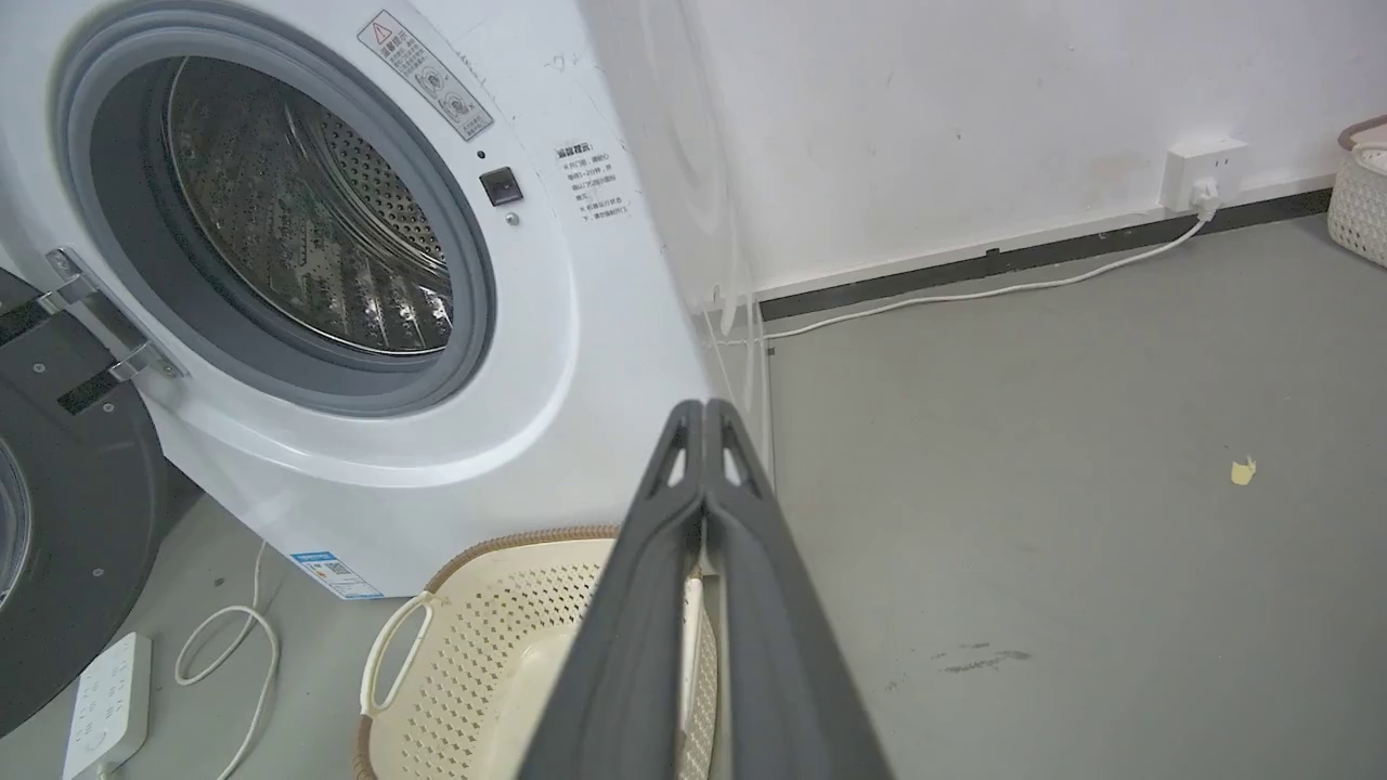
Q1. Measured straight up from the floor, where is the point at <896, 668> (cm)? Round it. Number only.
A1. 0

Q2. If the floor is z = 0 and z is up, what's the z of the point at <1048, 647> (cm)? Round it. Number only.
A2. 0

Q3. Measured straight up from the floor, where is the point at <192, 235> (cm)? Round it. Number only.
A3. 50

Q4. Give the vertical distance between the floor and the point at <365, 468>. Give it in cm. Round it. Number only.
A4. 25

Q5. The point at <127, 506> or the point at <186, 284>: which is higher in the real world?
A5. point at <186, 284>

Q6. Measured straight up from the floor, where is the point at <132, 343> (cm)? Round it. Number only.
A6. 44

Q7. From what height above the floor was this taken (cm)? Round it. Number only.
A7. 55

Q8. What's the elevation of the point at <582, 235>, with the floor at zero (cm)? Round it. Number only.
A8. 44

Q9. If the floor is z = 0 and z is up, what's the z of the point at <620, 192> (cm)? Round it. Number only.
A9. 46

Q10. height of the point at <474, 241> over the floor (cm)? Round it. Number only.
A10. 45

